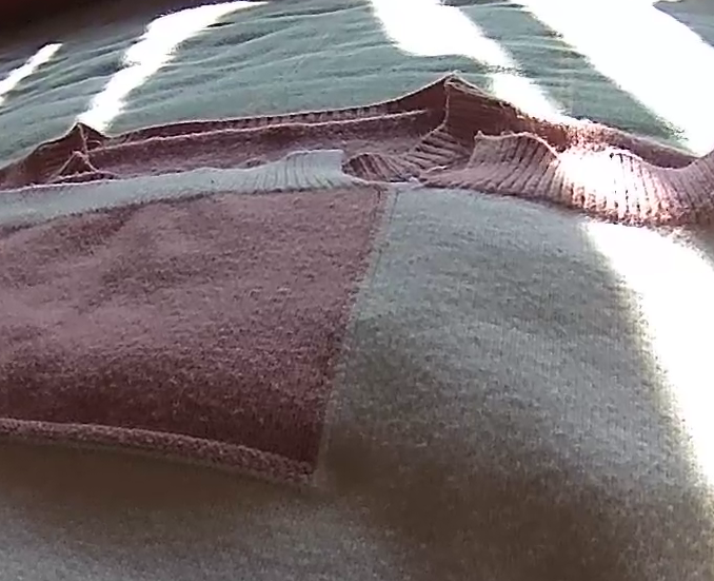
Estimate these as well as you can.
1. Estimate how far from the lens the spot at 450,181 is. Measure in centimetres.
Roughly 26.2 centimetres.
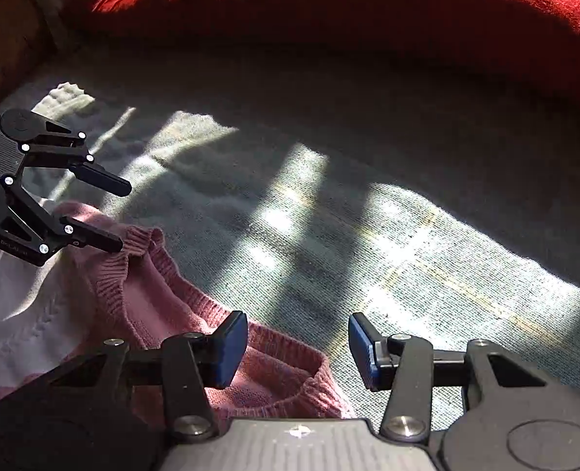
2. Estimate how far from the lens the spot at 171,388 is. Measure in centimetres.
Roughly 7.1 centimetres.
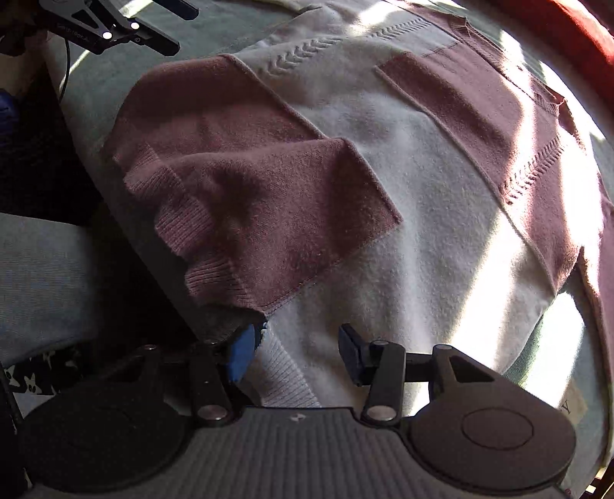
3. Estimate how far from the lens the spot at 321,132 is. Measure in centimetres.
Roughly 22.0 centimetres.
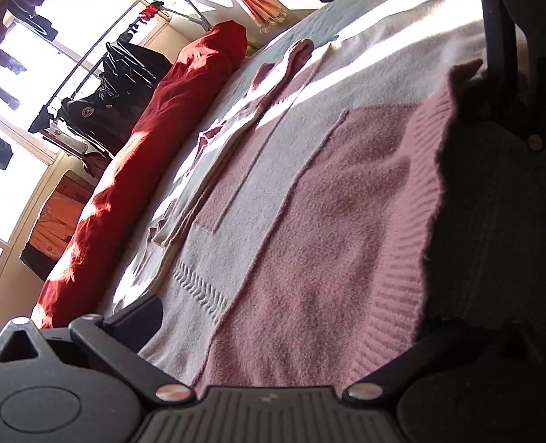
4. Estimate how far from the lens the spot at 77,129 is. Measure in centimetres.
Roughly 146.2 centimetres.
